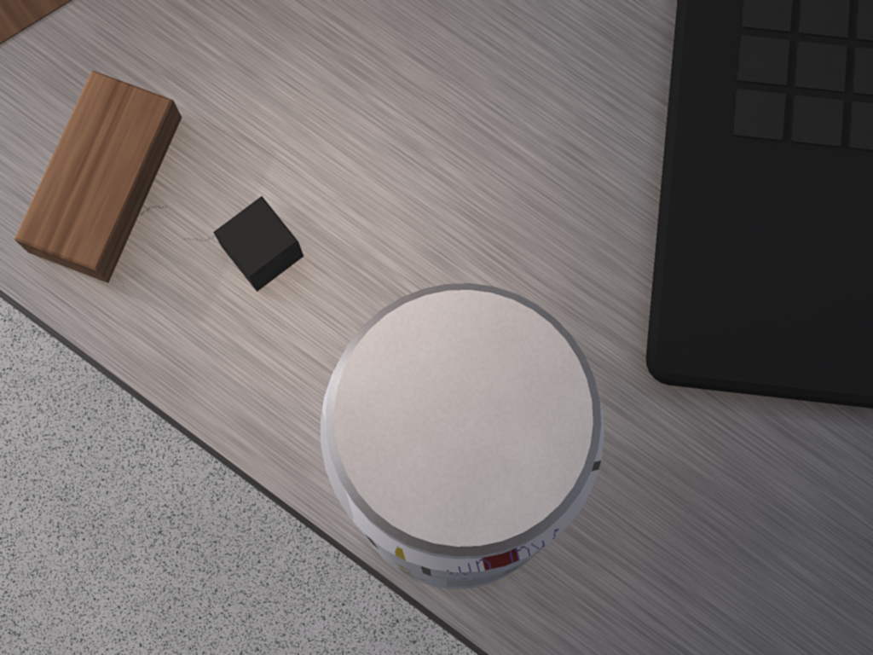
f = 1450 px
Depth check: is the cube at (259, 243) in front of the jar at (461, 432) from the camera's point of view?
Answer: No.
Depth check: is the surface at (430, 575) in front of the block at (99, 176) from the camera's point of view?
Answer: Yes.
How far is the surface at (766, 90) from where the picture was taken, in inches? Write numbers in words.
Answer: Nineteen inches.
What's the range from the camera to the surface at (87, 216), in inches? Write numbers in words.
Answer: Eighteen inches.
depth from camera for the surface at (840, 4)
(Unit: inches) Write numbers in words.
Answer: Nineteen inches.
